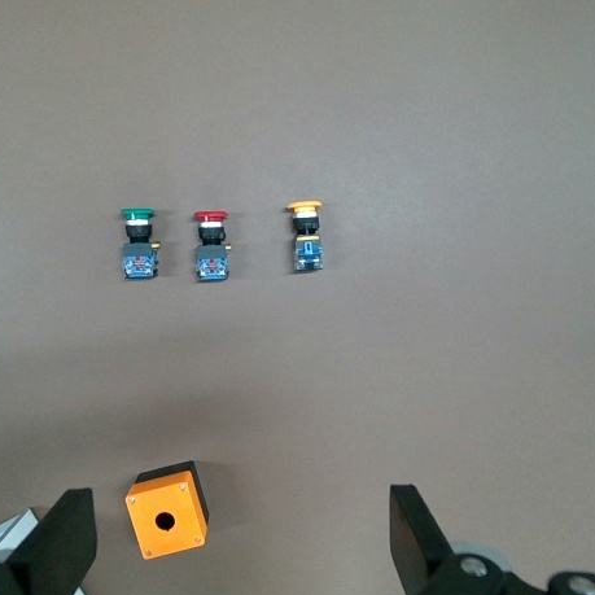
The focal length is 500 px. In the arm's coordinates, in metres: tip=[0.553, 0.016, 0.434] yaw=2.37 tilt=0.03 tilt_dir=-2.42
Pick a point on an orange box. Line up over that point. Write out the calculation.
Orange box: at (166, 504)
Where the gripper would land: (262, 330)
Gap right in the picture ≈ -0.109 m
Gap up in the picture ≈ -0.188 m
Picture right, in the arm's axes = (cos(yaw), sin(yaw)) = (cos(2.37), sin(2.37)) = (-0.717, 0.697)
Picture up, in the arm's axes = (-sin(yaw), cos(yaw)) = (-0.697, -0.717)
Move = gap right * picture right + gap up * picture up = -0.109 * (-0.717, 0.697) + (-0.188) * (-0.697, -0.717) = (0.209, 0.059) m
Target = tip + move = (0.553, 0.016) + (0.209, 0.059) = (0.762, 0.075) m
Distance to move = sqrt(0.209^2 + 0.059^2) = 0.217 m
Already lined up (within 0.02 m)? 0.217 >= 0.02, so no
